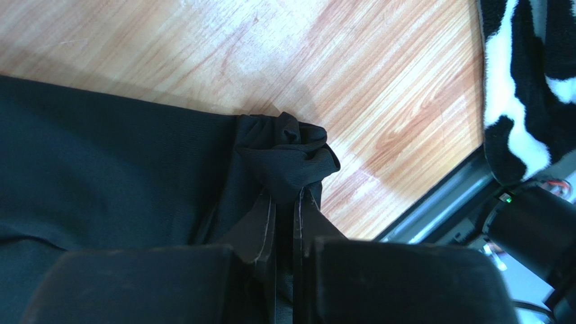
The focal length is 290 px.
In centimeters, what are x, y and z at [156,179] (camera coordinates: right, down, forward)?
(-6.4, 0.9, 14.4)

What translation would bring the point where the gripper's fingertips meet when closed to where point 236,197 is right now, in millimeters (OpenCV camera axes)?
(-24, 2, 1)

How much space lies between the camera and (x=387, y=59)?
16.2cm

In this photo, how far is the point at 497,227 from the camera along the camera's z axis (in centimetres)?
24.7

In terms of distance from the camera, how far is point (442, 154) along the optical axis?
0.218 meters

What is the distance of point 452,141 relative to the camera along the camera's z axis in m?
0.214

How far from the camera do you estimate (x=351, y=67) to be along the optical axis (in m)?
0.157

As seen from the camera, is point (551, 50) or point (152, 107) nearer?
point (152, 107)

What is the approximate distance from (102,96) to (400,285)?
0.133 metres

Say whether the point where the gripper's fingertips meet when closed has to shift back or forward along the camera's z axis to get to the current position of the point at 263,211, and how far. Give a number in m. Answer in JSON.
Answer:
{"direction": "back", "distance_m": 0.042}

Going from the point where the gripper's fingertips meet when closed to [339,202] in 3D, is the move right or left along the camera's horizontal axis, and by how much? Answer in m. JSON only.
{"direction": "right", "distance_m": 0.039}

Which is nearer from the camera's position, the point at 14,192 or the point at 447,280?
the point at 447,280

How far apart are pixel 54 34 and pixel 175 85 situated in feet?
0.149

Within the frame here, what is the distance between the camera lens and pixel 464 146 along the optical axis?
223mm

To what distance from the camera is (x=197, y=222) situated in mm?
163

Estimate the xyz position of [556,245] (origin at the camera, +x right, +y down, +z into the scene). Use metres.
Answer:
(0.198, 0.061, 0.210)

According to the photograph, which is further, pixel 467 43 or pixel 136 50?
pixel 467 43

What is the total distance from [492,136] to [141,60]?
23.6 cm

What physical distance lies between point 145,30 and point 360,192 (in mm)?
162

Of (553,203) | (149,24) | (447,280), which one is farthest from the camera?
(553,203)

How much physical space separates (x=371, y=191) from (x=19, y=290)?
0.211 m

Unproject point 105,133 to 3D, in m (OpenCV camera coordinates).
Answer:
(-0.079, -0.012, 0.127)

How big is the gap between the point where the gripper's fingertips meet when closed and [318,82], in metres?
0.062

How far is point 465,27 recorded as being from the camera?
17.0 cm

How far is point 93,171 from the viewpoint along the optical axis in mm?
132

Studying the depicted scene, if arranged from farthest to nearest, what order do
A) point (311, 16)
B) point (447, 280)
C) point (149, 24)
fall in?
point (311, 16) → point (149, 24) → point (447, 280)

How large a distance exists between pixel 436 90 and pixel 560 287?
0.580 ft
